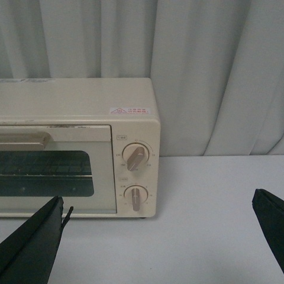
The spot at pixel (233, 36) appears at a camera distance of 44.4 centimetres.
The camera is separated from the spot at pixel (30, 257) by 7.1 centimetres.
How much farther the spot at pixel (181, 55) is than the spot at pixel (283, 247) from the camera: 36.0 centimetres.
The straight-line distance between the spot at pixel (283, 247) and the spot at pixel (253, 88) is 44.4 centimetres.
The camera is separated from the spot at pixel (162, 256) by 35.9 centimetres.
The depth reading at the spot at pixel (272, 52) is 43.0 centimetres.
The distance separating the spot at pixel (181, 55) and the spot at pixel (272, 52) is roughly 15.9 centimetres.
